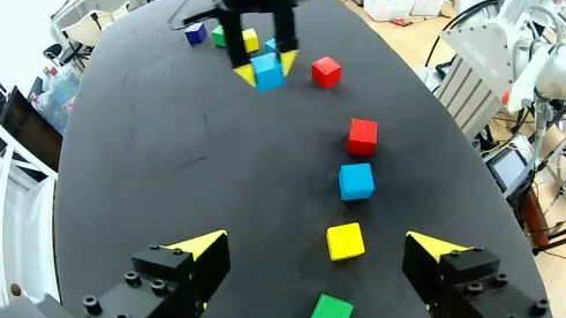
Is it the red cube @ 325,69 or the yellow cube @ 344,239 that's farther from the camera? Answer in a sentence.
I'd go with the red cube.

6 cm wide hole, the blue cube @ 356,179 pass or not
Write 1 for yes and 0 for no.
1

